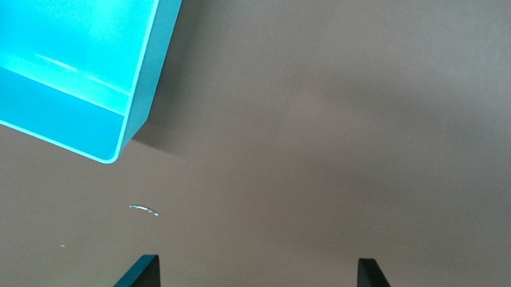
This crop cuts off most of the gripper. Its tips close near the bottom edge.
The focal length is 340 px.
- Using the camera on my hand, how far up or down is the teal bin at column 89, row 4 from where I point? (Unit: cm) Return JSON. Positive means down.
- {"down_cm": -21}
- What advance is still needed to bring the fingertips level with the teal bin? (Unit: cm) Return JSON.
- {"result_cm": 24}
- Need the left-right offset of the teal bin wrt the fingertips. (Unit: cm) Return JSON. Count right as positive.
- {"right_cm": -21}
